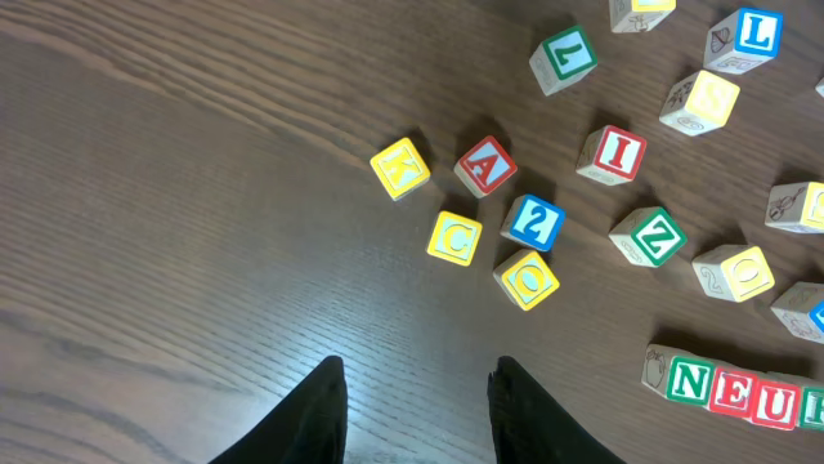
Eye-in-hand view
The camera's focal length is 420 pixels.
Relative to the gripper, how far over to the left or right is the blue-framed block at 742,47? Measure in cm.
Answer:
Right 22.1 centimeters
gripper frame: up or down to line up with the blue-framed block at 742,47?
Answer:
Up
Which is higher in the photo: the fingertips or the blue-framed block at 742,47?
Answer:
The blue-framed block at 742,47
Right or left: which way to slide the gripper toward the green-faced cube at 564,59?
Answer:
Right
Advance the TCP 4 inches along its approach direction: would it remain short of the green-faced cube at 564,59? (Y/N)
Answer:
Y
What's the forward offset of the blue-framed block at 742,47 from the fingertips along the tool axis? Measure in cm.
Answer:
23.5 centimeters
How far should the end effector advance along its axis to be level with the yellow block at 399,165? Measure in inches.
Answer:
7.6 inches
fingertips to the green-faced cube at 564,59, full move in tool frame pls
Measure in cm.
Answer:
Right 9.9 centimeters / up 5.3 centimeters / forward 22.8 centimeters
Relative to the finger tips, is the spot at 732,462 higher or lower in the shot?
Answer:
Lower
